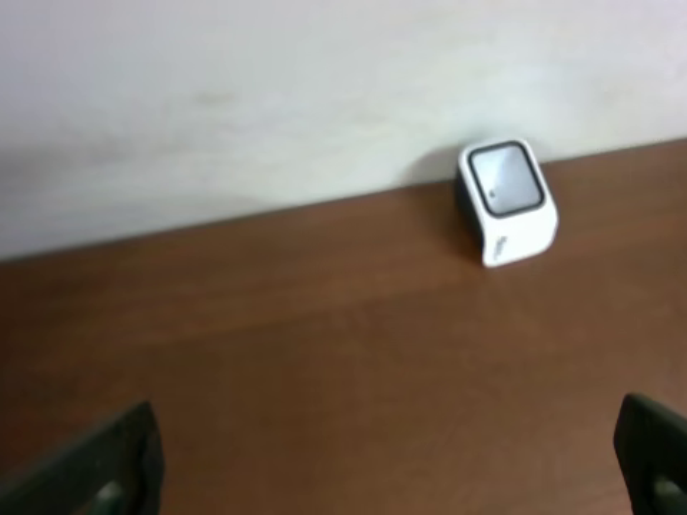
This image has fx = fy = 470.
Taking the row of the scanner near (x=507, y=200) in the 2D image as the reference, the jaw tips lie below it.
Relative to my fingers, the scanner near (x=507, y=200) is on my right.
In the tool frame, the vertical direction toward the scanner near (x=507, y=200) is down.
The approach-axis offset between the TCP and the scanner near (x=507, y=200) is 42.0 cm.
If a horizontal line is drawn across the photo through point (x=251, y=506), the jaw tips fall above it.
